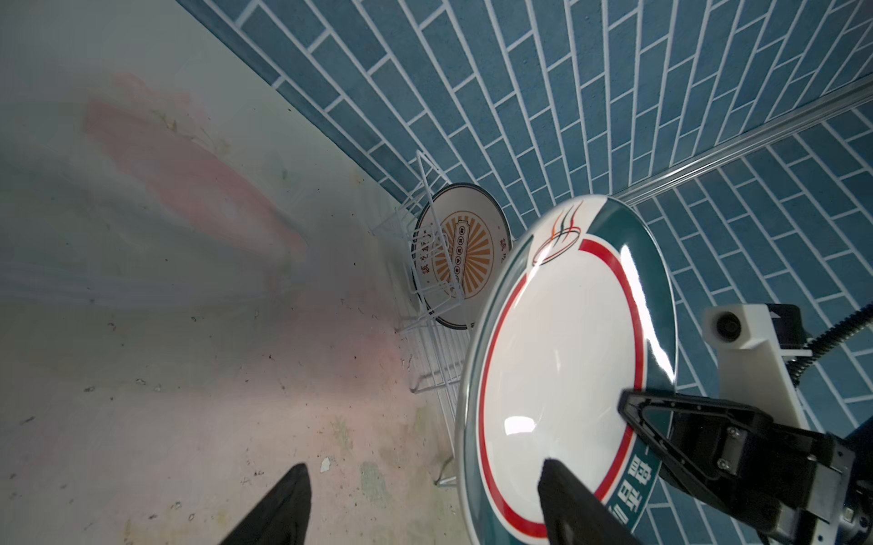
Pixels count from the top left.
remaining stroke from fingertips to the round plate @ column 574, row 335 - 8.8 centimeters
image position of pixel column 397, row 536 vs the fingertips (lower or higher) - lower
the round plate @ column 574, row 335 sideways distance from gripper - right by 8.7 centimeters
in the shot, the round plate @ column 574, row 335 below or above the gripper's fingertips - above
